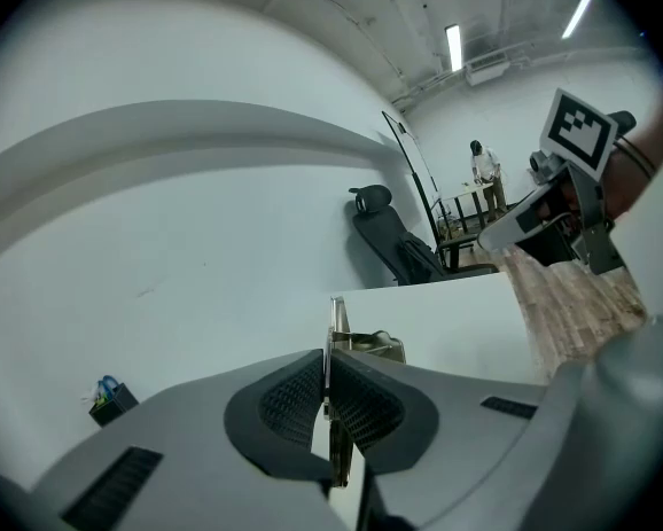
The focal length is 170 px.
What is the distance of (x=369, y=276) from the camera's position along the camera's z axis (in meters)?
1.049

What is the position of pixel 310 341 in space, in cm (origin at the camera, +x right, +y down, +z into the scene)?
(-5.5, 19.8, 42.7)

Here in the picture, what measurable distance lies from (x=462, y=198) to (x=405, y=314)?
4.210m

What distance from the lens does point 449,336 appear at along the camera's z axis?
0.817 feet

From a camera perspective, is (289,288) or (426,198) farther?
(426,198)

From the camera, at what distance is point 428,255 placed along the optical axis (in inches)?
37.66

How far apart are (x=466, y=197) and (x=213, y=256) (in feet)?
14.705

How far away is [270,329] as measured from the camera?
54.4 centimetres

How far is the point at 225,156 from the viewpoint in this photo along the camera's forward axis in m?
0.512

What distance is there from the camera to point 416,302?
389 millimetres

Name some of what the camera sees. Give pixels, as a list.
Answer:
- strip [337, 320]

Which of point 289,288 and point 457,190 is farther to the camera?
point 457,190

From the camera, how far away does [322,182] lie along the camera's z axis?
0.884 metres

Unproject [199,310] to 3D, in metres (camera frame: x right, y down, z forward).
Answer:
(-0.366, 0.124, 0.399)

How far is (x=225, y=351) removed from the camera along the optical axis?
1.399ft

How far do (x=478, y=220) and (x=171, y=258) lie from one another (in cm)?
459.3

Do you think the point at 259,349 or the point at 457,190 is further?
the point at 457,190

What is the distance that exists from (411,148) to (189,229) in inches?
79.23
